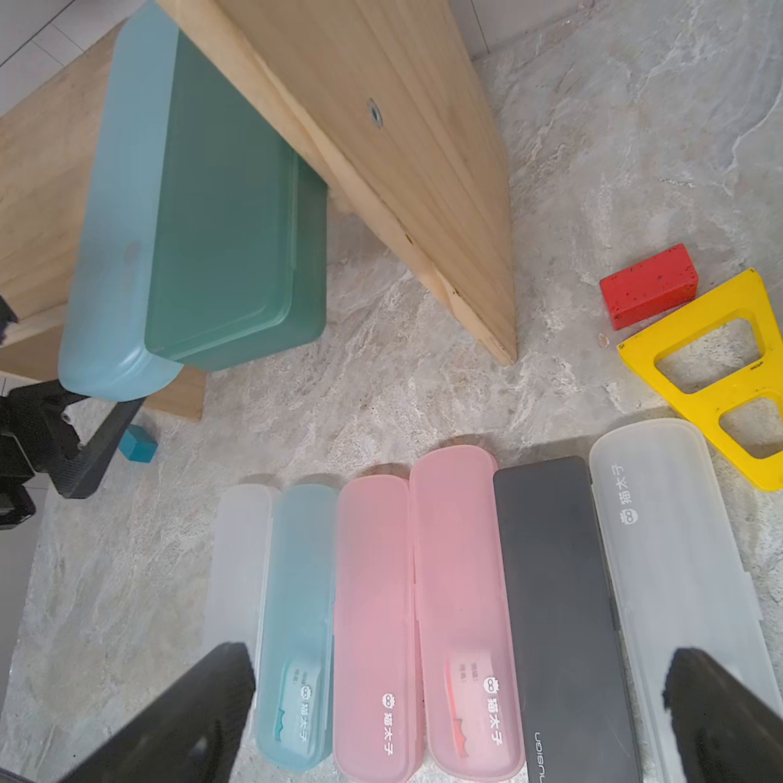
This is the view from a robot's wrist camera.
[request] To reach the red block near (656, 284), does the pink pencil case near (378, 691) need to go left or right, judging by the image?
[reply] right
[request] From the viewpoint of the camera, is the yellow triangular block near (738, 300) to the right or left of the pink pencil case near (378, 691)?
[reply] right
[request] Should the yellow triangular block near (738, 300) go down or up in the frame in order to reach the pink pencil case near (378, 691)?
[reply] down
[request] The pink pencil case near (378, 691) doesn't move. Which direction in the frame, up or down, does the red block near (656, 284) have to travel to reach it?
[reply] down
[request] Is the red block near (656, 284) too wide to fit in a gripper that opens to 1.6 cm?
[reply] yes
